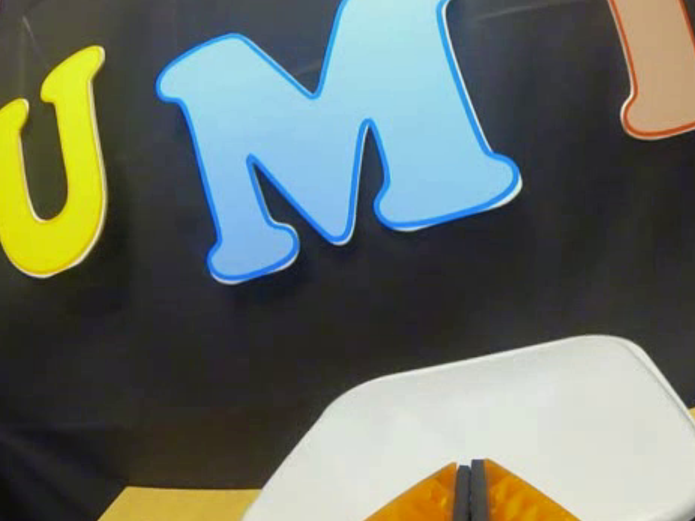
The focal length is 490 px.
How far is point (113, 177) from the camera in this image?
1.749ft

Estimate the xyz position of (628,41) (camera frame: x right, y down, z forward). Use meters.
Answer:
(0.272, -0.263, 0.387)

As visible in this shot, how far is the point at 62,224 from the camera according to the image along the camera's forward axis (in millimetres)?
546

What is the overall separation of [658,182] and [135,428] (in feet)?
2.565

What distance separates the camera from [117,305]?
57.5 centimetres

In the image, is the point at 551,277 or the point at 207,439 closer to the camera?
the point at 551,277

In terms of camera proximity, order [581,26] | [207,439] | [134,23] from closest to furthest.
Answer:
[581,26], [134,23], [207,439]

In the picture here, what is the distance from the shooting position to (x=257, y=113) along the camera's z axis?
470 mm

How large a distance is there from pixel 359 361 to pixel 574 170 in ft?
1.062

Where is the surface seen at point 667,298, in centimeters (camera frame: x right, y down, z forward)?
(36.1, 5.0, 46.2)

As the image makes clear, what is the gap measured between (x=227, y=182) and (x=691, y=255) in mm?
524

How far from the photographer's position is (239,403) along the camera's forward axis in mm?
574

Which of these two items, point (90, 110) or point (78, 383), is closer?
point (90, 110)

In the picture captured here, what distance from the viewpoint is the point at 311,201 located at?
0.478 m

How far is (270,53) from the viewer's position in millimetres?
458

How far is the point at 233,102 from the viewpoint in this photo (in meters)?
0.474

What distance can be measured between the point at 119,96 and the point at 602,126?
1.804ft

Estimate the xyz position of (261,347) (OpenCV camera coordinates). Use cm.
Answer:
(-10.1, 11.1, 54.3)

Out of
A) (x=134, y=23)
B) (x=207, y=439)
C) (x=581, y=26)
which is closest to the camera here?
(x=581, y=26)

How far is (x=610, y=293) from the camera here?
467mm

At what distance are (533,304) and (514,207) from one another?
0.119 m

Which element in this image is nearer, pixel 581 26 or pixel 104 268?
pixel 581 26

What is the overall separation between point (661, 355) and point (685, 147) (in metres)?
0.286
